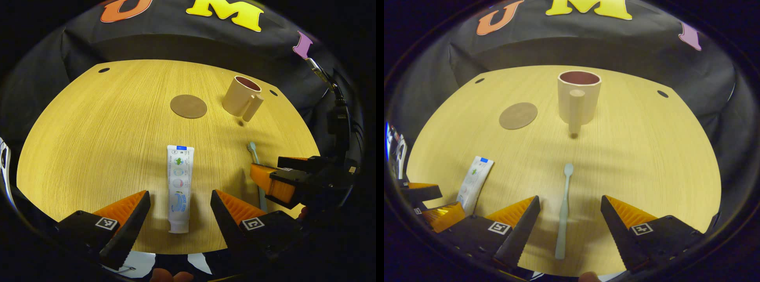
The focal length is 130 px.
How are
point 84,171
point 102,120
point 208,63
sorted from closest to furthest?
1. point 84,171
2. point 102,120
3. point 208,63

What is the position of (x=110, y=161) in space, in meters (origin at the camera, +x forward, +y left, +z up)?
(0.227, 0.166, -0.049)

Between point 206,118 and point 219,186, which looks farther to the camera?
point 206,118

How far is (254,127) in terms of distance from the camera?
365mm

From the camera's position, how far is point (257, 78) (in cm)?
63.6

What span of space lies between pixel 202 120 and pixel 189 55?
0.487 meters

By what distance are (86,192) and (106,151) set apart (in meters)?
0.117

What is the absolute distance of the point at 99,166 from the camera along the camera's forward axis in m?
0.216

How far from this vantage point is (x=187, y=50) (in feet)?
1.570

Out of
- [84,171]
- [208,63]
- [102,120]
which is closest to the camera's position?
[84,171]

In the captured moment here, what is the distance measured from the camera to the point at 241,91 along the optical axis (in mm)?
303

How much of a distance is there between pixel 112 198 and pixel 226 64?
2.681ft

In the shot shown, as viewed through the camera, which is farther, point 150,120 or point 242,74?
point 242,74

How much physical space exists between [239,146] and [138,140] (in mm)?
250

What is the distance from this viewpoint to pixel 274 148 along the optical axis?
332 mm

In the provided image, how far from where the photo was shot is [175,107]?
1.110 ft

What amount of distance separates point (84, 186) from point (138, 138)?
0.178 meters

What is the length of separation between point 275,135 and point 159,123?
0.389 metres

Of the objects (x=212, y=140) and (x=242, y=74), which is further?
(x=242, y=74)

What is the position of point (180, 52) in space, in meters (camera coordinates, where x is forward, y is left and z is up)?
(0.491, 0.032, 0.521)

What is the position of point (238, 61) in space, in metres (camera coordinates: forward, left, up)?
(0.529, -0.286, 0.509)

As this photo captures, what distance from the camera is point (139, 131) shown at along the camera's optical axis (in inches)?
10.91

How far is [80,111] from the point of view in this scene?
0.275 m
